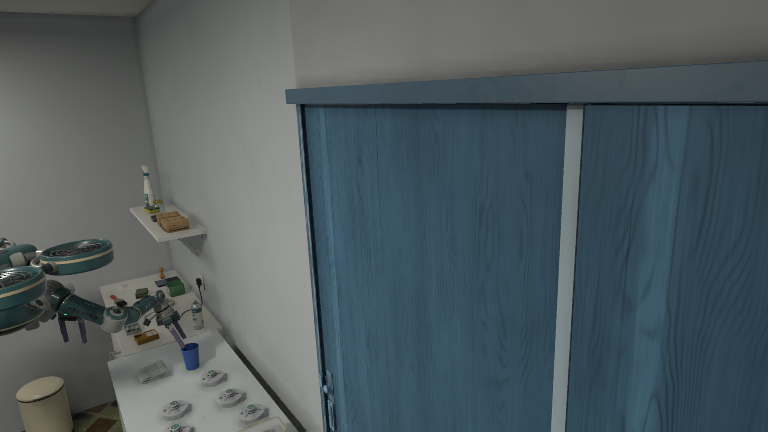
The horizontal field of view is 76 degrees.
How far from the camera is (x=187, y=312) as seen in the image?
2.845 meters

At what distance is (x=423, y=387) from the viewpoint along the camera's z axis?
1.147 m

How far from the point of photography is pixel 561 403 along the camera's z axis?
0.803 m

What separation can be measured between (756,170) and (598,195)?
18.0 centimetres

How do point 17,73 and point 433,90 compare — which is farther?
point 17,73

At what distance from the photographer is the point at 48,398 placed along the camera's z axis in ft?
9.910

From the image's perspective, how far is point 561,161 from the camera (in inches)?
28.81

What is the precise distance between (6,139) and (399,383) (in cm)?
296.8

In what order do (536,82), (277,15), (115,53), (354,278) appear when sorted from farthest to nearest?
1. (115,53)
2. (277,15)
3. (354,278)
4. (536,82)

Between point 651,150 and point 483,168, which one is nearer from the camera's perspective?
point 651,150

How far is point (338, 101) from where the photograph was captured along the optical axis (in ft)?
3.792

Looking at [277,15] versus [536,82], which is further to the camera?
[277,15]

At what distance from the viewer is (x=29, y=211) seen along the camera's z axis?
3.051 metres

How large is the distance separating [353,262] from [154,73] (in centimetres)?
231.9

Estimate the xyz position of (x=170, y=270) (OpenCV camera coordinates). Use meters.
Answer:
(-1.559, 0.398, 3.597)

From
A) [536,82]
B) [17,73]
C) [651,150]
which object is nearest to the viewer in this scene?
[651,150]

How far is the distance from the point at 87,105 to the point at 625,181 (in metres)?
3.386

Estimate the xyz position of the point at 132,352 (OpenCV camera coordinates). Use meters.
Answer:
(-1.235, 0.671, 2.420)

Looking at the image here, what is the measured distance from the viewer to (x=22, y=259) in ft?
6.046

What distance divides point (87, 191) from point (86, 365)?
1.209 m

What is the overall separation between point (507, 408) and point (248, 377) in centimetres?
145.5

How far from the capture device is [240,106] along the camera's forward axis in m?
1.822

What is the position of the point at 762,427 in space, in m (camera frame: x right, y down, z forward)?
(0.415, 0.232, 0.540)
